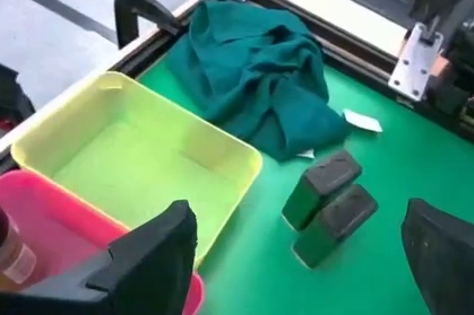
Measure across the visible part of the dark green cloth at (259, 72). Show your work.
True span ≈ 23.4 cm
Opposite edges: (187, 31), (345, 122)
Apparent span = √((345 − 187)² + (122 − 31)²) = 182 px
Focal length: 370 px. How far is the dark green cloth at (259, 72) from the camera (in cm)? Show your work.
Distance from the camera = focal length × true span / apparent span = 370 × 23.4 / 182 = 47.6 cm
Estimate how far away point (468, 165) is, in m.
0.50
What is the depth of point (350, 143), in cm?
47.1
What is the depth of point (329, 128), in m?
0.44
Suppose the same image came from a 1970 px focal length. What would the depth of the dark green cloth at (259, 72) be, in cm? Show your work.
Distance from the camera = focal length × true span / apparent span = 1970 × 23.4 / 182 = 253.3 cm
